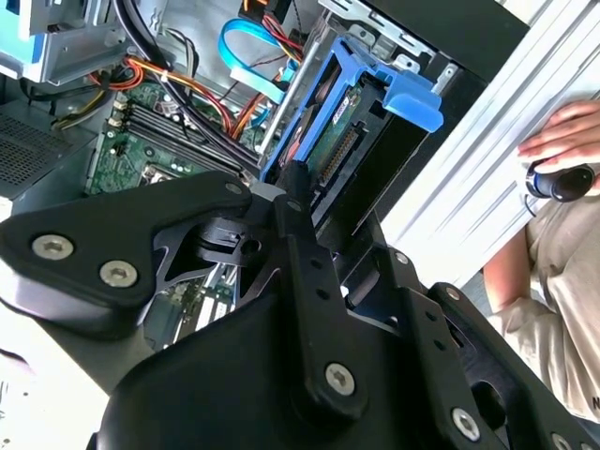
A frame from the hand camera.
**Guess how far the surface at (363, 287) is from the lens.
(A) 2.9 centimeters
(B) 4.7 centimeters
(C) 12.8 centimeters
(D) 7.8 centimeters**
C

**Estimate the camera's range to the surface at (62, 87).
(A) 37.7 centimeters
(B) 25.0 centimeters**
A

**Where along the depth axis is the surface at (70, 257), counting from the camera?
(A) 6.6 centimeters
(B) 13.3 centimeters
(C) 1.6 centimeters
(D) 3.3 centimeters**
A

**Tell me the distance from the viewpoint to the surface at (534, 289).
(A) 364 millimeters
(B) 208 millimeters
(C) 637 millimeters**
C

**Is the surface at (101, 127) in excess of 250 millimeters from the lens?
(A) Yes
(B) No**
A

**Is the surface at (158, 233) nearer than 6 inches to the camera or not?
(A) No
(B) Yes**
B

